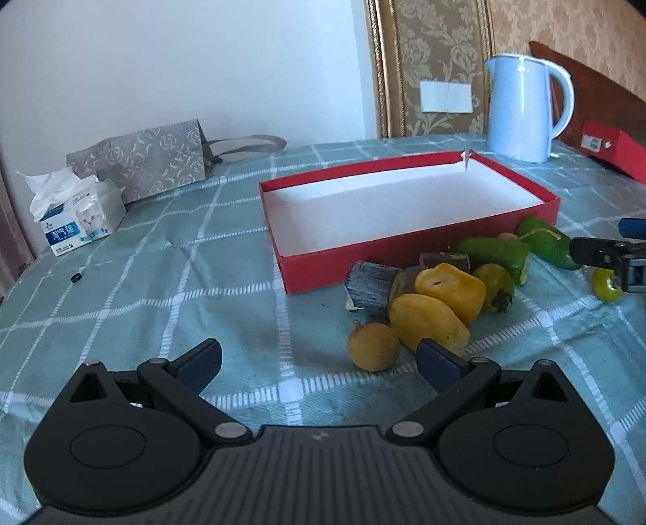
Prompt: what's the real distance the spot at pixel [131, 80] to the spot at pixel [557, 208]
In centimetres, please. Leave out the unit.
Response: 97.0

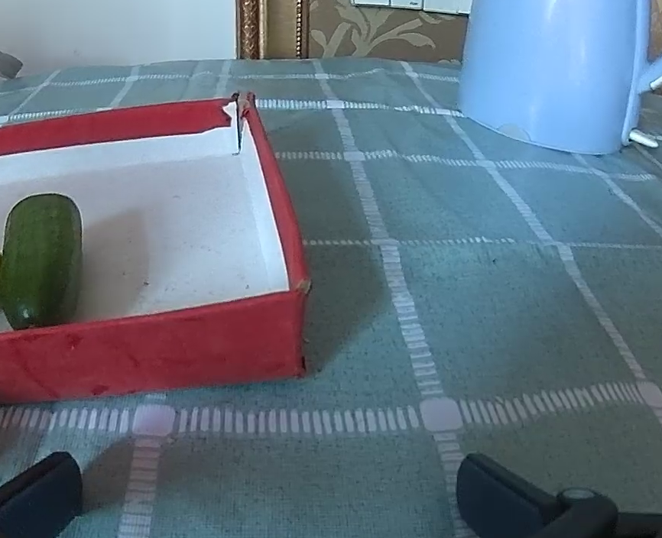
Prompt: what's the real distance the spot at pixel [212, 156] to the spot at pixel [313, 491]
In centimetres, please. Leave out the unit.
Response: 22.2

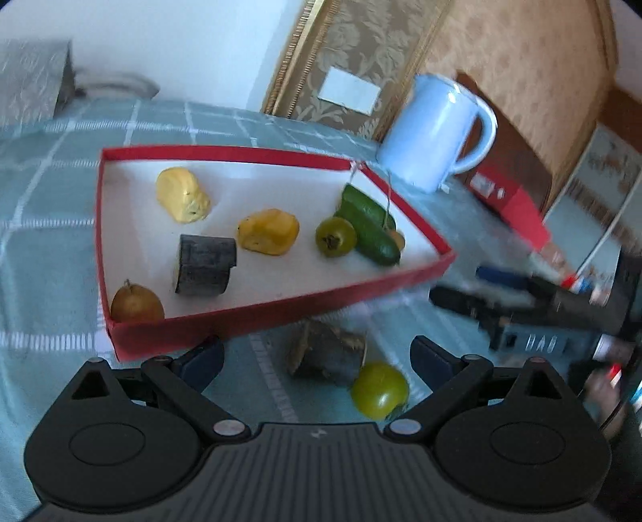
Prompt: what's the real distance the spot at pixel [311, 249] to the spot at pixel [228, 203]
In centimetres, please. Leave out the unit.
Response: 8.5

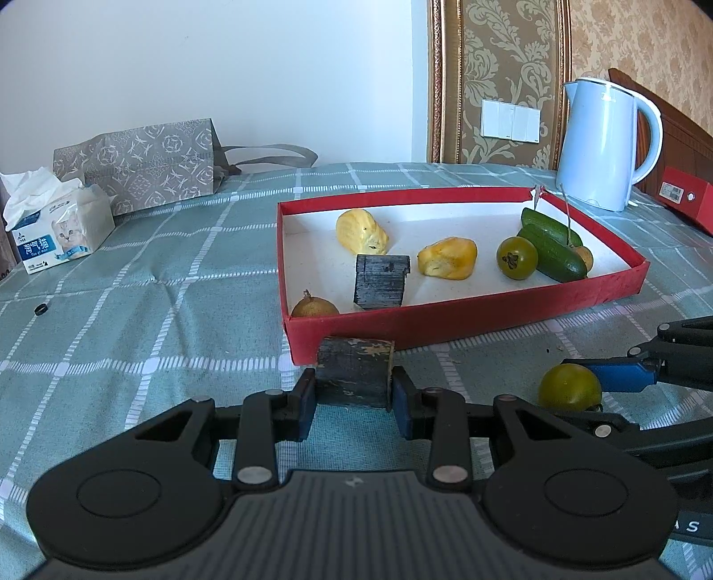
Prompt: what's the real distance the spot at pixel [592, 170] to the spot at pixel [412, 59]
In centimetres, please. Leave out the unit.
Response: 47.0

